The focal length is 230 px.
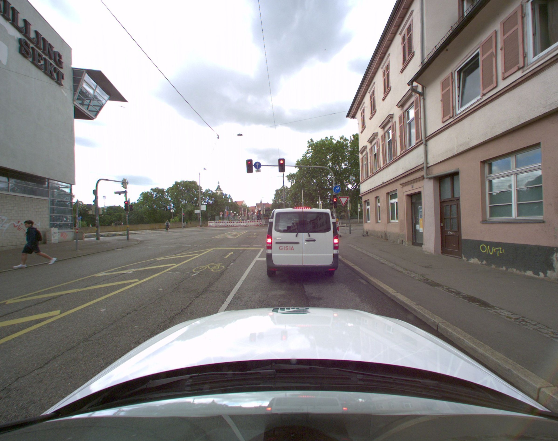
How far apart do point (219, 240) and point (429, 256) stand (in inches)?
485

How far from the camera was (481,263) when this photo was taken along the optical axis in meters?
6.64

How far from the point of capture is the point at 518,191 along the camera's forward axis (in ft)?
18.8

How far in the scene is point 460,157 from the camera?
735cm

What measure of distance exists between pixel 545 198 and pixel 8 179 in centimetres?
2485

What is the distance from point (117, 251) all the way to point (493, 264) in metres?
16.4

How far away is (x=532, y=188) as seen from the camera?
17.5ft

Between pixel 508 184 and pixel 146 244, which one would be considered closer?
pixel 508 184

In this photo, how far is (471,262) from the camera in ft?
22.9

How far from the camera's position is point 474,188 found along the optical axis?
6803 mm

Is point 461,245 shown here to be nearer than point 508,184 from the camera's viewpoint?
No

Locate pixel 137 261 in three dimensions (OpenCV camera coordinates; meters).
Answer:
(-5.49, 1.57, 9.05)

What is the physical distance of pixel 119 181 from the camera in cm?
2620

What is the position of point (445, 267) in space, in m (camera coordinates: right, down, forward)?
(4.97, 1.38, 6.52)

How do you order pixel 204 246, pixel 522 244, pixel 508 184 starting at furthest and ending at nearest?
pixel 204 246 → pixel 508 184 → pixel 522 244

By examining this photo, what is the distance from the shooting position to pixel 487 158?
639 centimetres

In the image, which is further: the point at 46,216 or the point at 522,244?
the point at 46,216

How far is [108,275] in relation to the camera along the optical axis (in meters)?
6.69

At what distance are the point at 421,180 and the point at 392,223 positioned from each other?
4.00 meters

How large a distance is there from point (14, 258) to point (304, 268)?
14425mm

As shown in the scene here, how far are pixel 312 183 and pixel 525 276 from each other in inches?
1862

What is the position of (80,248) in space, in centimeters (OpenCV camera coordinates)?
(-1207, 171, 1428)

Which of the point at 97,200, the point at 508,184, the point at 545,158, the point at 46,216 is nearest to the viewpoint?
the point at 545,158
